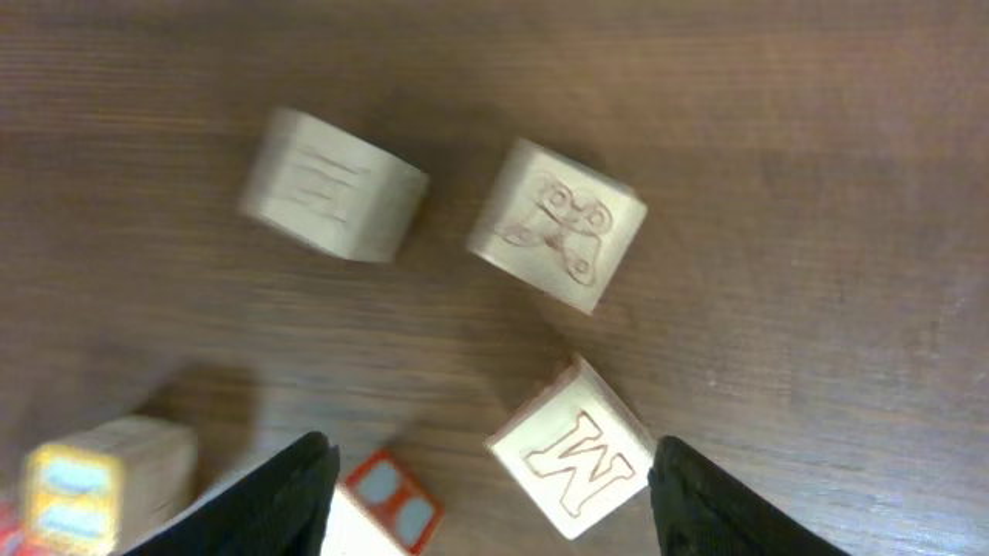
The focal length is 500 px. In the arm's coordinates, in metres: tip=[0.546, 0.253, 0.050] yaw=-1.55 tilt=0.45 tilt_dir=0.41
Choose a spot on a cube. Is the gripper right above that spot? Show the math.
Cube: pixel (334, 192)
Where the gripper would land: (505, 427)
Error right in the picture ≈ -0.044 m
Error up in the picture ≈ 0.055 m
Picture right, in the arm's axes = (cos(yaw), sin(yaw)) = (cos(-1.55), sin(-1.55)) = (0.021, -1.000)
Picture up, in the arm's axes = (-sin(yaw), cos(yaw)) = (1.000, 0.021)
Move = error right * picture right + error up * picture up = -0.044 * (0.021, -1.000) + 0.055 * (1.000, 0.021) = (0.054, 0.045) m
New position = tip + move = (0.546, 0.253) + (0.054, 0.045) = (0.600, 0.298) m
Length of the move = sqrt(0.054^2 + 0.045^2) = 0.070 m
Lined up (within 0.02 m)? 0.070 >= 0.02, so no
